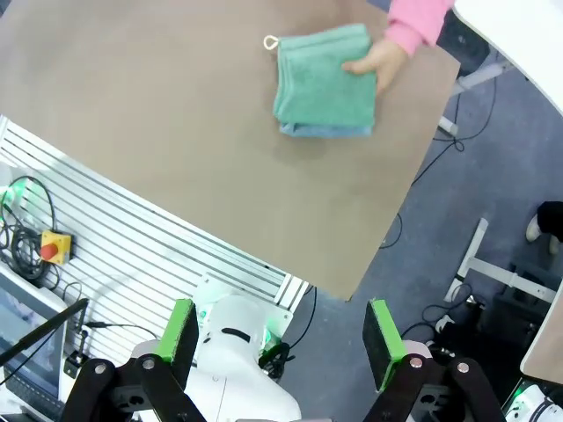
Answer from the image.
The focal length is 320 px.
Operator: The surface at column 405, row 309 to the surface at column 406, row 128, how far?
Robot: 127.0 cm.
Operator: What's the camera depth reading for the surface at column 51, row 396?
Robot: 69.2 cm.
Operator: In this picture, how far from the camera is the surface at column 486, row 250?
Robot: 158.1 cm.
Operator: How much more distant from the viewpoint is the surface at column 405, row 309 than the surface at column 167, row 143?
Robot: 101.4 cm.
